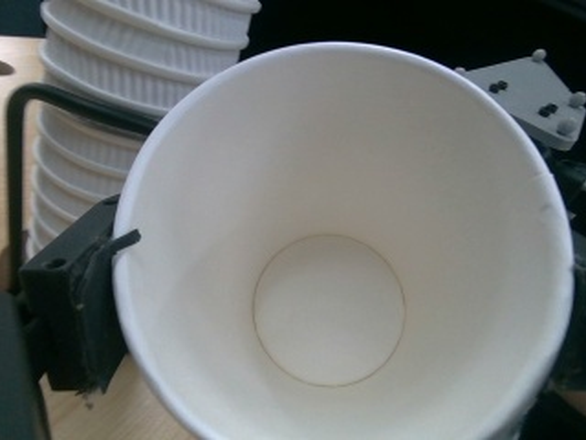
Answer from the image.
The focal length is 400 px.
**Question:** Need the farther of the spot at [315, 296] and the spot at [526, 169] from the camera.
**Answer:** The spot at [315, 296]

**Question:** does the camera sit more than 6 centimetres from the paper cup at [337, 248]
**Answer:** Yes

**Question:** What's the camera depth reading for the spot at [396, 90] in centimetres? A rough figure will do.
**Answer:** 9 centimetres

